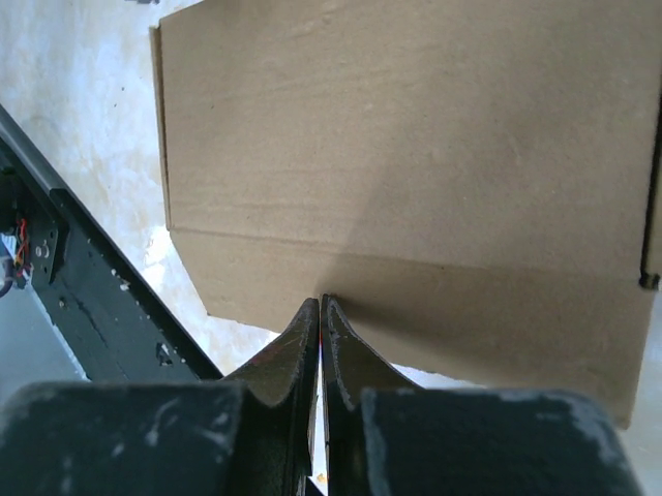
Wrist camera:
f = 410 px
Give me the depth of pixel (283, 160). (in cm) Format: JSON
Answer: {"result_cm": 15.0}
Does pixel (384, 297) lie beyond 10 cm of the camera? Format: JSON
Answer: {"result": true}
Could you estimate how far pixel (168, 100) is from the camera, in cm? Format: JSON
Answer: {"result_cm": 18.0}
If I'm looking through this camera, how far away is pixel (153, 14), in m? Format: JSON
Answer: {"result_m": 0.258}
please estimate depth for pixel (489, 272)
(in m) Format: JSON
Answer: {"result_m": 0.115}
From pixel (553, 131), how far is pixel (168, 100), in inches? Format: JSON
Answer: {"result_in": 6.1}
